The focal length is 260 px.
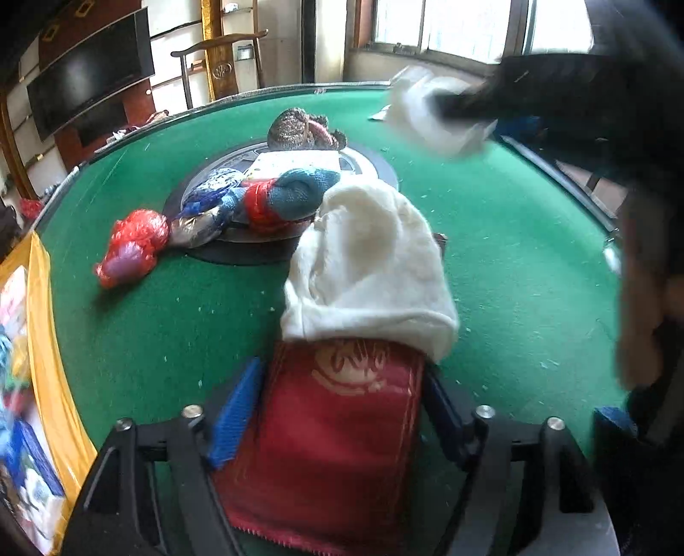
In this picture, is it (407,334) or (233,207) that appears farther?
(233,207)

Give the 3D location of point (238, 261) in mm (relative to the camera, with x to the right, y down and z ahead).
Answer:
(-71, -19, 177)

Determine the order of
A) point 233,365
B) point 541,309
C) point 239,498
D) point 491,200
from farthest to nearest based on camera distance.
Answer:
1. point 491,200
2. point 541,309
3. point 233,365
4. point 239,498

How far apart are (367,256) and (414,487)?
0.114m

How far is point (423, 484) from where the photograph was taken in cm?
9.8

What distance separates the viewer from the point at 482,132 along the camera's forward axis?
0.084 meters

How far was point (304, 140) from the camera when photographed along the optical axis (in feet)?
0.726

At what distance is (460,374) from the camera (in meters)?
0.135

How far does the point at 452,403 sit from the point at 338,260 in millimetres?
74

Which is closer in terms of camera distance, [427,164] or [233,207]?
[233,207]

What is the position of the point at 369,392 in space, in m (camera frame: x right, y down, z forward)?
(0.011, 0.039, 0.093)

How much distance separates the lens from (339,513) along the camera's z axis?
0.231 feet

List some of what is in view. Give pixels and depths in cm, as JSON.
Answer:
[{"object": "white cloth", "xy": [368, 265], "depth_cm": 11.2}, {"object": "red pouch", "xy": [334, 441], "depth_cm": 8.4}]

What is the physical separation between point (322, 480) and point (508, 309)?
6.43 inches

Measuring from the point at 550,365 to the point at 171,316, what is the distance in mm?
267

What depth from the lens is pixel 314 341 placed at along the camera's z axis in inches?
4.03

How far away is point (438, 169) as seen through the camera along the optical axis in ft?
0.897

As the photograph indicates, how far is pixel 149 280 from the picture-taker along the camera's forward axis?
0.169 m
